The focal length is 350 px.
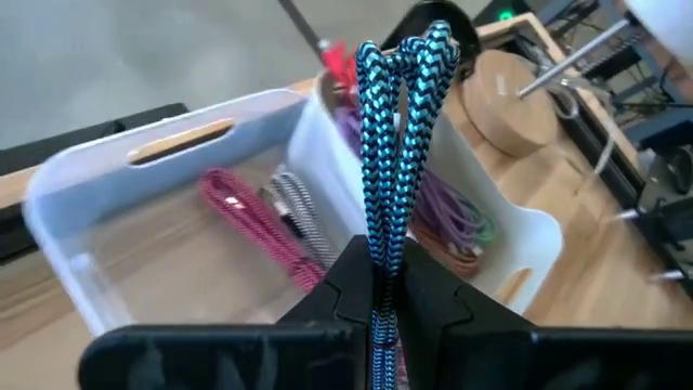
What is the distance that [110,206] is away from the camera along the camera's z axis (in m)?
0.187

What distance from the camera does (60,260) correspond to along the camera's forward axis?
121 millimetres

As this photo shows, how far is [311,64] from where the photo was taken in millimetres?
1514

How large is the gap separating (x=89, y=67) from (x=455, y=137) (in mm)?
1211

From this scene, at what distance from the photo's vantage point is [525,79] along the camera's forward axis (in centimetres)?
45.3

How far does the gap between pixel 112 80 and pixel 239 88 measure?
397 mm

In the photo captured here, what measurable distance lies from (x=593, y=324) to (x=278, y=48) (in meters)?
1.441

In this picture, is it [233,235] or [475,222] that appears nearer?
[233,235]

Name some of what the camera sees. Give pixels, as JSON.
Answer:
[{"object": "clear bin", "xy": [141, 195]}]

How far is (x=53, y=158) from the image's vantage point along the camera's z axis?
12.6 cm

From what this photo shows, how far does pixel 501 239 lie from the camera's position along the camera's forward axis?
30.9cm

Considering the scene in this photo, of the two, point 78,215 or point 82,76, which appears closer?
point 78,215

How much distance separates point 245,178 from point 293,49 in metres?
1.417

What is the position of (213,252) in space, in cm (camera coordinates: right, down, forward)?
(-8.5, 3.5, 22.1)

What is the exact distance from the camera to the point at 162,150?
0.170 m

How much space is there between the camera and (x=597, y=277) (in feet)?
1.400

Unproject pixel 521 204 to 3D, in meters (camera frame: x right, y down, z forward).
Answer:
(0.200, 0.007, 0.406)

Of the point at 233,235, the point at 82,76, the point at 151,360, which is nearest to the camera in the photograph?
the point at 151,360
